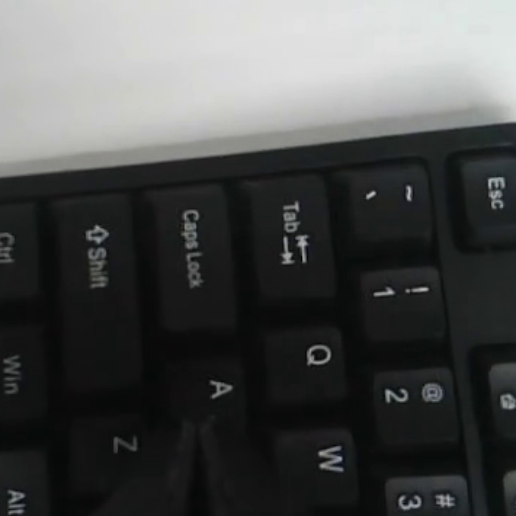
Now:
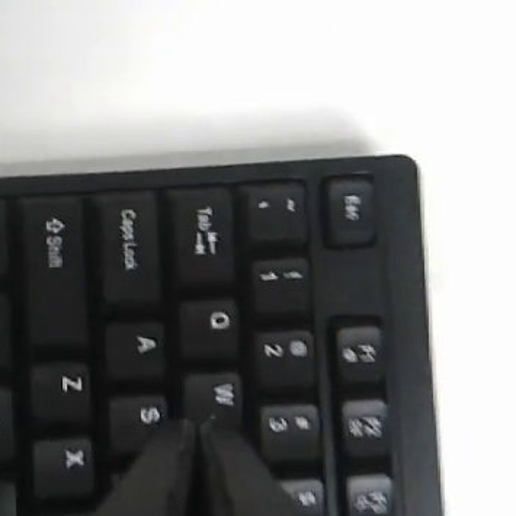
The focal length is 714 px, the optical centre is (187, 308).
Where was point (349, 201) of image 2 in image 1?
[492, 185]
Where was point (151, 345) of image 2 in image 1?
[228, 389]
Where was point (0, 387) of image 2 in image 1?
[32, 449]
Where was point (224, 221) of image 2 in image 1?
[318, 219]
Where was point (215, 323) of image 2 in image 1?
[314, 359]
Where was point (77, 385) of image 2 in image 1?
[132, 447]
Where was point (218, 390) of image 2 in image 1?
[323, 454]
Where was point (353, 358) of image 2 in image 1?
[512, 404]
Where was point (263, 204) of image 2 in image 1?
[371, 193]
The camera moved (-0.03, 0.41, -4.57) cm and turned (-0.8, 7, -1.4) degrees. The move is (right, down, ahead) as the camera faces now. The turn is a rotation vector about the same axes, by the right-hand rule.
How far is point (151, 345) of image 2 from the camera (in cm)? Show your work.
Same point in image 1: (228, 389)
Lens distortion: small
Corrected for the turn = (228, 389) rotated by (0.8, -7, 1.4) degrees = (139, 379)
Shift in y = 379 - 345 = 34 px
Pixels from centre = 379 - 308 = 71 px
Depth = (focal length · move down - pixels from centre · move ahead) / shift = (714 · 0.41 - 71 · (-4.57)) / 34 = (292.74 - (-324.47)) / 34 = 617.21 / 34 = 18.2 cm
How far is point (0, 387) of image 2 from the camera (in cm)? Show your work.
Same point in image 1: (32, 449)
Lens distortion: small
Corrected for the turn = (32, 449) rotated by (0.8, -7, 1.4) degrees = (-65, 438)
Shift in x = -65 - 0 = -65 px
Pixels from centre = -65 - 187 = -252 px
Depth = (focal length · move right - pixels from centre · move ahead) / shift = (714 · (-0.03) - (-252) · (-4.57)) / (-65) = (-21.42 - 1151.64) / (-65) = -1173.06 / (-65) = 18.0 cm
